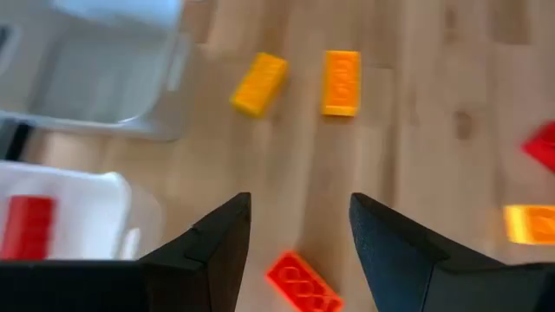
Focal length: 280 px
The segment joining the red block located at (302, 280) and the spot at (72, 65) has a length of 0.356m.
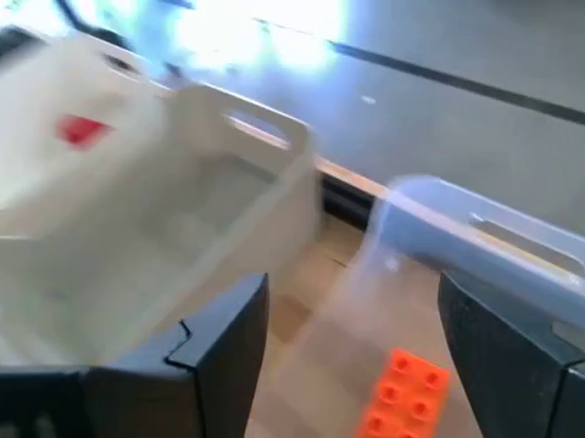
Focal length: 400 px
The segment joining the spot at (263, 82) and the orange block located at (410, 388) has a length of 1.925m.
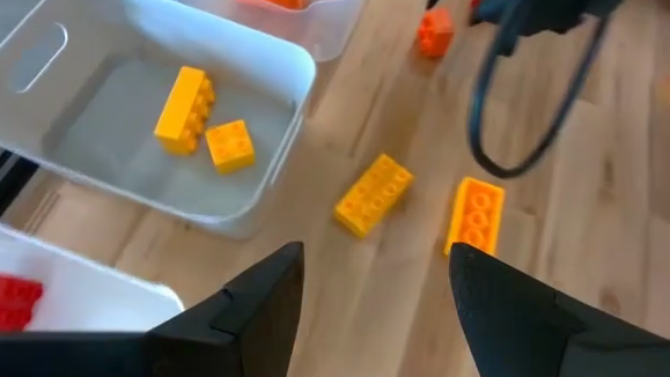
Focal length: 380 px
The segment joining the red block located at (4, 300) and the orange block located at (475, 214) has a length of 0.325m.
